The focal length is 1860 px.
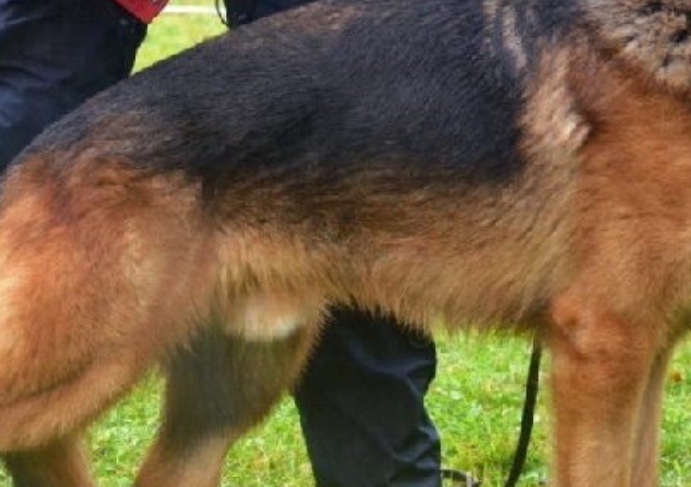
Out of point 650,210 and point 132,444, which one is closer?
point 650,210

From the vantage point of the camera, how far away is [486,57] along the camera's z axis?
3.85m

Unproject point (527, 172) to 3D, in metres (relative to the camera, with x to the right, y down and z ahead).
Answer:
(0.37, -0.15, 3.80)

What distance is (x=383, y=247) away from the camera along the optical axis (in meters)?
3.86

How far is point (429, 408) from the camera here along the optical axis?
5.24 m

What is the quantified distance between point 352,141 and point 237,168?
241 mm

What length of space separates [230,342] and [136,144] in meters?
0.60

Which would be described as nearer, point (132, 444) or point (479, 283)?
point (479, 283)

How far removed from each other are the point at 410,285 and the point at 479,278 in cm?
14

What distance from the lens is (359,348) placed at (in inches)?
169

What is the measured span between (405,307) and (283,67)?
0.58 metres

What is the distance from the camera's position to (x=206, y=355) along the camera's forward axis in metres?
4.16

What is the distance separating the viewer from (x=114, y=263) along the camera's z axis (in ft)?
12.2

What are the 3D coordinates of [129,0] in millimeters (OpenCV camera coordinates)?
(-473, -532, 4089)

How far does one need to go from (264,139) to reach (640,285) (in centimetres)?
81

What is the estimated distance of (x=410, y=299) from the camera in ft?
12.9

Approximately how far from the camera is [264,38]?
3.86m

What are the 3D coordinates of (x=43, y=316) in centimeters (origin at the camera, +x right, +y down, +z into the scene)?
(-60, 14, 374)

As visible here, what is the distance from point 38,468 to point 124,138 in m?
0.76

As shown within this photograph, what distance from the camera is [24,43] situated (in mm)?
4130
